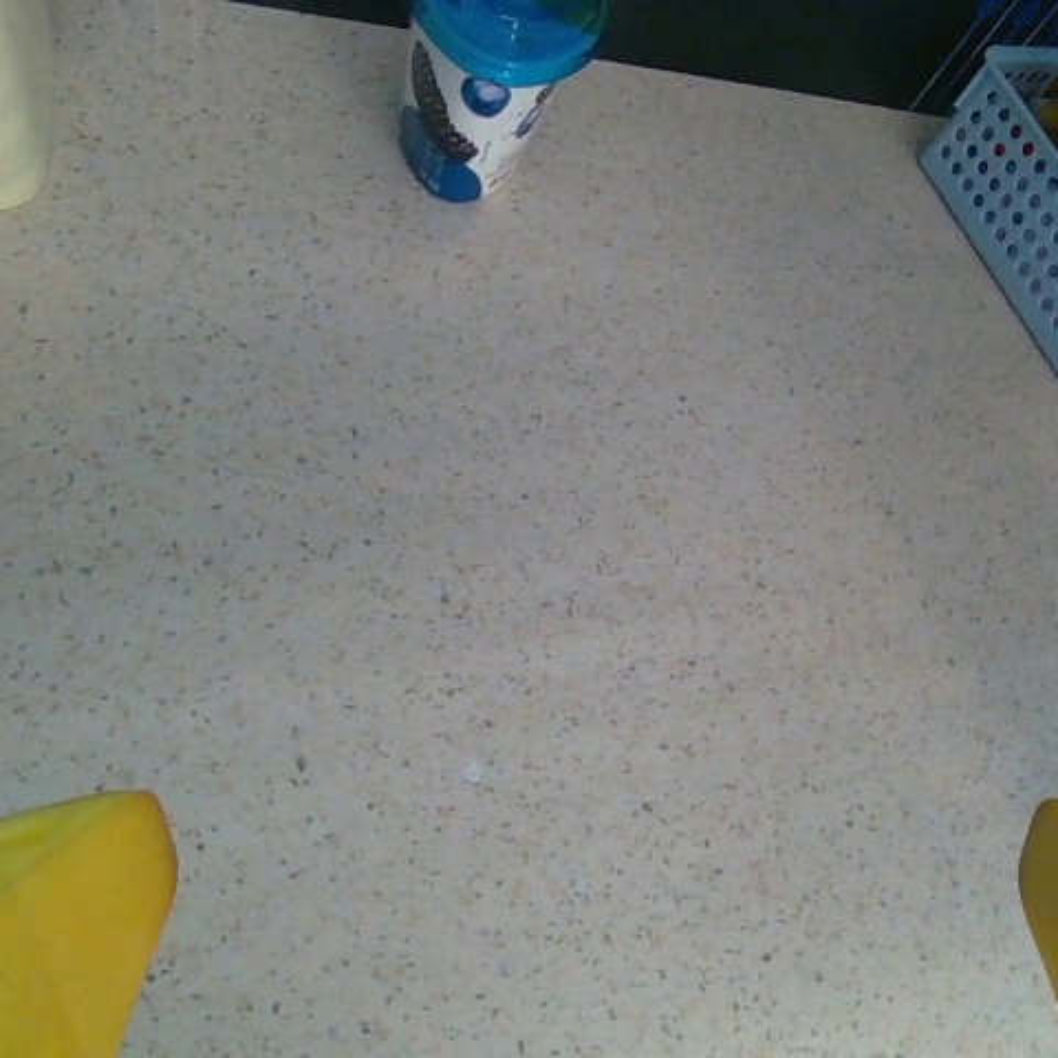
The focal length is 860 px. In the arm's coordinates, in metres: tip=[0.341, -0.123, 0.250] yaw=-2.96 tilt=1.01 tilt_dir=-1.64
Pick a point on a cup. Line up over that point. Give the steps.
Cup: pixel (486, 65)
Going straight down, the gripper lands at: (335, 936)
Gap right in the image ≈ 0.002 m
Gap up in the image ≈ 0.328 m
Image right, in the arm's axes = (cos(yaw), sin(yaw)) = (cos(-2.96), sin(-2.96)) = (-0.984, -0.181)
Image up, in the arm's axes = (-sin(yaw), cos(yaw)) = (0.181, -0.984)
Move = gap right · image right + gap up · image up = 0.002 · (-0.984, -0.181) + 0.328 · (0.181, -0.984) = (0.057, -0.323) m
Goal = tip + move = (0.341, -0.123) + (0.057, -0.323) = (0.398, -0.446) m
Distance to move = √(0.057² + (-0.323)²) = 0.328 m
Lined up to begin with (within 0.02 m)? 0.328 ≥ 0.02, so no
